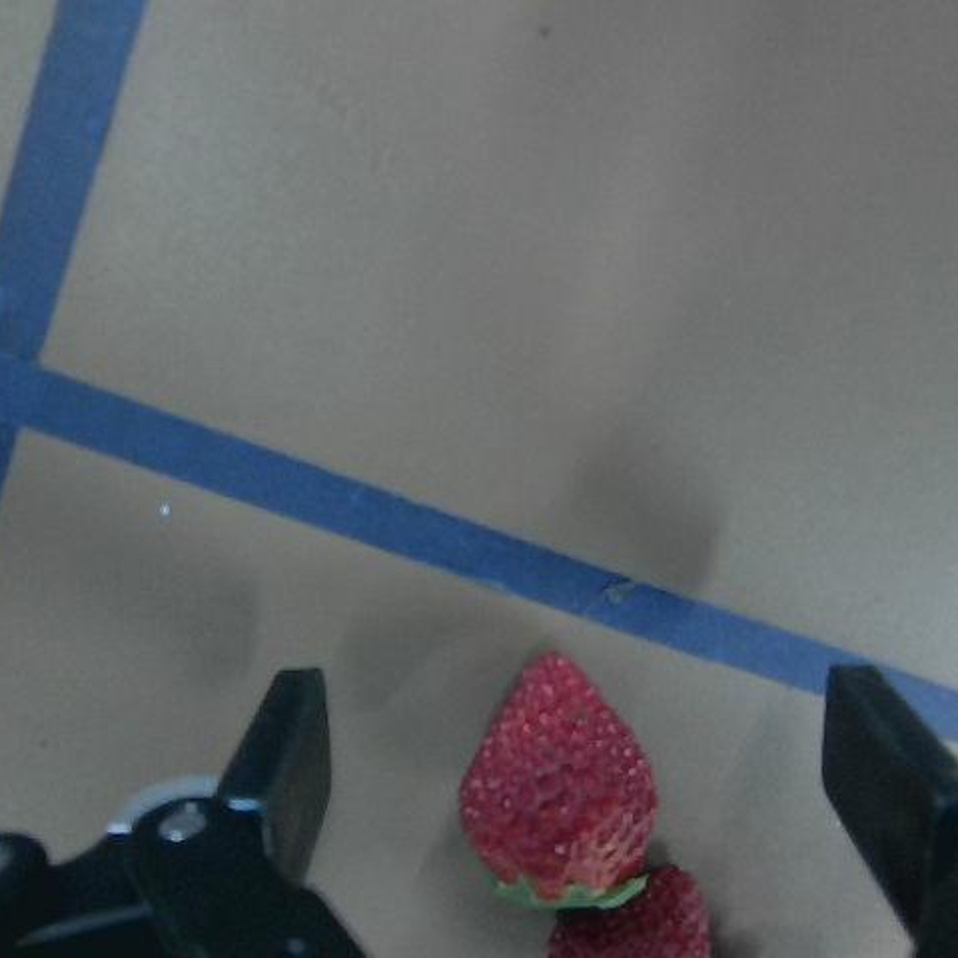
the strawberry at pixel (559,799) vertical offset from gripper line, end-effector frame: 0.8 cm down
the strawberry at pixel (559,799) lateral displacement relative to the gripper: 0.3 cm to the left
